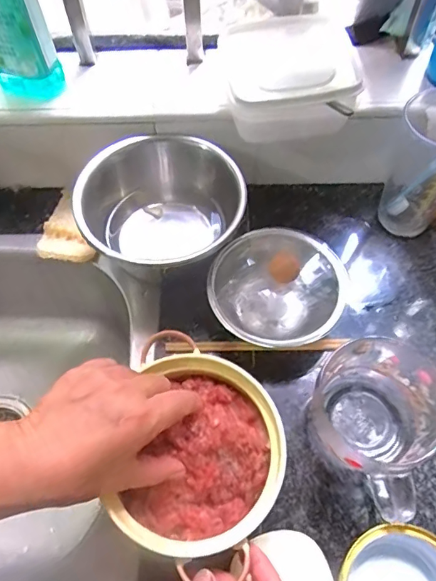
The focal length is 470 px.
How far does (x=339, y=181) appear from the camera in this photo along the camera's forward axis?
0.597 metres

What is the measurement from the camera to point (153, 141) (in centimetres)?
52.6

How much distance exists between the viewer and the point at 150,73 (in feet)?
1.775

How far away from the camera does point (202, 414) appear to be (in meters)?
0.380

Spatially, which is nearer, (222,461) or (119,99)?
(222,461)

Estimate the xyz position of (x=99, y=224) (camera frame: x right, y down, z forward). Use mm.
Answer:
(-144, -81, 568)

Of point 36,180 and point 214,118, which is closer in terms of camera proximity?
point 214,118

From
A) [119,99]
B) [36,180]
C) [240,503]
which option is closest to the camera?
[240,503]

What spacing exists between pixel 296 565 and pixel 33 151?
511mm

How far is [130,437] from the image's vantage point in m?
0.307

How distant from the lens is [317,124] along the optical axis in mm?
479

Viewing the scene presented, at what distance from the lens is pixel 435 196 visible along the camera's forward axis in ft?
1.590

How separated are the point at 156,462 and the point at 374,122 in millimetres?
416

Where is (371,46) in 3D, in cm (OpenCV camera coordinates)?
(18.7, -29.8, 56.7)

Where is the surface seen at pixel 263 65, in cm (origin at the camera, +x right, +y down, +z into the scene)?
(5.2, -25.8, 53.3)

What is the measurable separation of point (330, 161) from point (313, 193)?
0.048m

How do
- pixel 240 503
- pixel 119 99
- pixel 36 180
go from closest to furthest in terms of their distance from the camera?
pixel 240 503, pixel 119 99, pixel 36 180

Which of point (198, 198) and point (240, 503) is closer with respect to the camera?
point (240, 503)

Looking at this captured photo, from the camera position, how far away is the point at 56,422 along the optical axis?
0.309 metres

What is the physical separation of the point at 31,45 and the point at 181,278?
0.282 meters

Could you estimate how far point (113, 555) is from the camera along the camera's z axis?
1.285 ft

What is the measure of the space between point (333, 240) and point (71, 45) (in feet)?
1.317

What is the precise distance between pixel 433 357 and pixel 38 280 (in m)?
0.506
